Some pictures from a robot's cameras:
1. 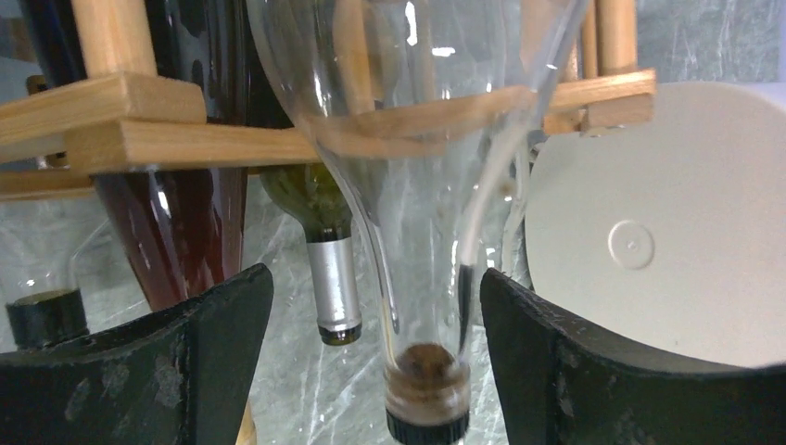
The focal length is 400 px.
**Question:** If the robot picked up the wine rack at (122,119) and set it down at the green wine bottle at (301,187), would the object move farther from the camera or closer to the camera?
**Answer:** farther

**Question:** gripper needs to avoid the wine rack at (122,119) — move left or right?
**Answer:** right

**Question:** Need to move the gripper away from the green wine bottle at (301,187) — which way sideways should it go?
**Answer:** right

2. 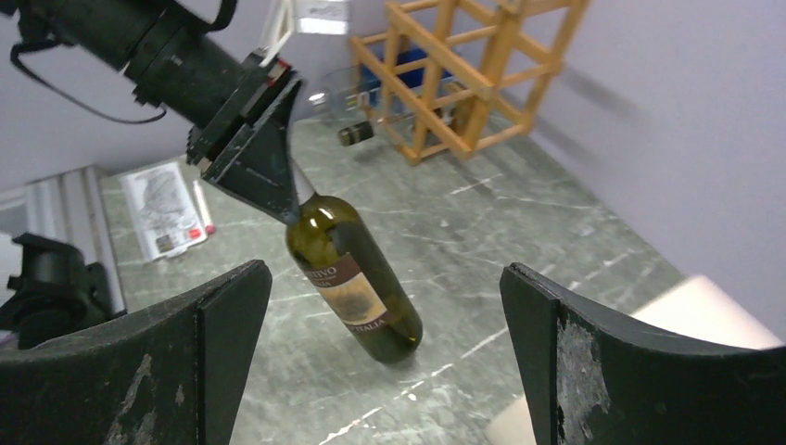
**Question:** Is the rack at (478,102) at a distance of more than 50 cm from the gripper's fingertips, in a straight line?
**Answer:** no

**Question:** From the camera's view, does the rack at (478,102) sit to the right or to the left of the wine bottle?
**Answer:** right

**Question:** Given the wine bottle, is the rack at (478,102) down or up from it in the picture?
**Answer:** up

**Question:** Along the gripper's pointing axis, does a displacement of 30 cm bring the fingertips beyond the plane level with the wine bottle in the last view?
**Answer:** yes

